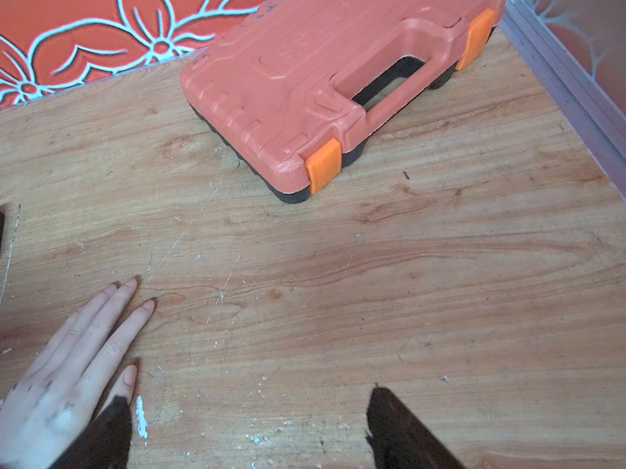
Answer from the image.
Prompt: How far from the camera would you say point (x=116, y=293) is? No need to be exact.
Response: Close to 0.26 m.

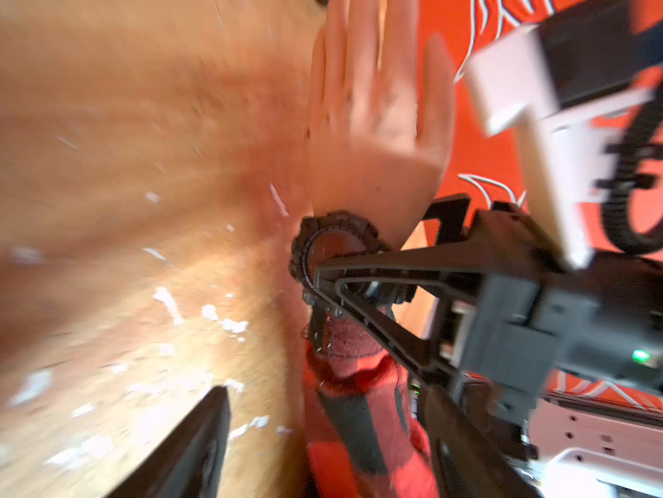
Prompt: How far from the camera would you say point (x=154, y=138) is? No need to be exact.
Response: Close to 0.14 m.

